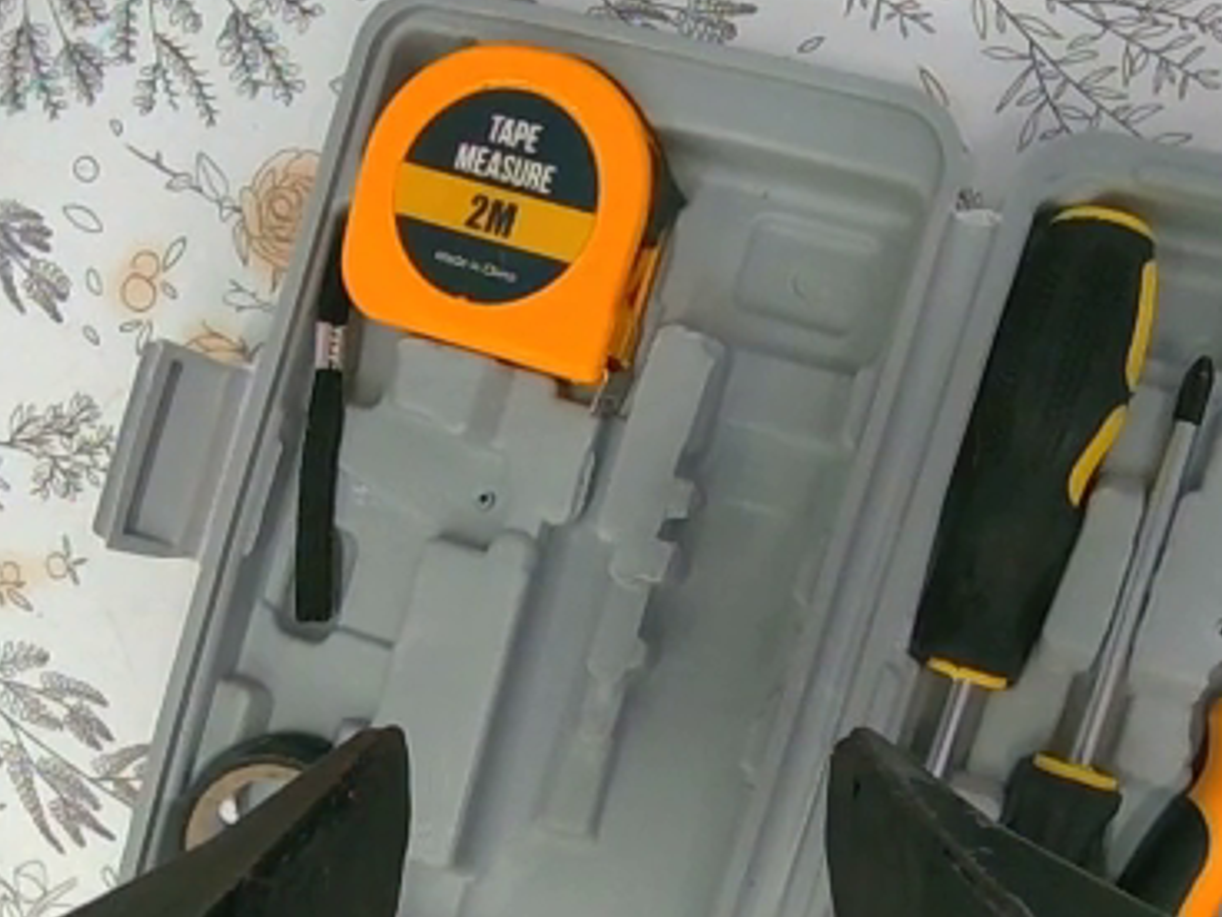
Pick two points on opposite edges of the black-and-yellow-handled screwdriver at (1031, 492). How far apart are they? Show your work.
True size: about 2.2 cm
Endpoints: (954, 467), (1080, 509)
Size in pixels = sqrt((1080 - 954)^2 + (509 - 467)^2) = 133 px
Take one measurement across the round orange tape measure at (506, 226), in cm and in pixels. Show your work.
True size: about 5.6 cm
Endpoints: (471, 346), (559, 53)
Size in pixels = sqrt((559 - 471)^2 + (346 - 53)^2) = 306 px
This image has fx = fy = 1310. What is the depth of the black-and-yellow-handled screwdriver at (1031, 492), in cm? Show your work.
Depth = focal length * true size / size in pixels = 1310 * 2.2 / 133 = 21.7 cm
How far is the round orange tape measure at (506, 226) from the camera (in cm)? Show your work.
Depth = focal length * true size / size in pixels = 1310 * 5.6 / 306 = 24.0 cm
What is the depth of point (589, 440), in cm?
24.8
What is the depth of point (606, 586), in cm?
25.1
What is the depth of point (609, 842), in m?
0.258
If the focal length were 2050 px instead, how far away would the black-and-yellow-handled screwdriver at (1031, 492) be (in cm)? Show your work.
Depth = focal length * true size / size in pixels = 2050 * 2.2 / 133 = 33.9 cm
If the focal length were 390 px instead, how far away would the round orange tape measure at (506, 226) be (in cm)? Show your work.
Depth = focal length * true size / size in pixels = 390 * 5.6 / 306 = 7.1 cm
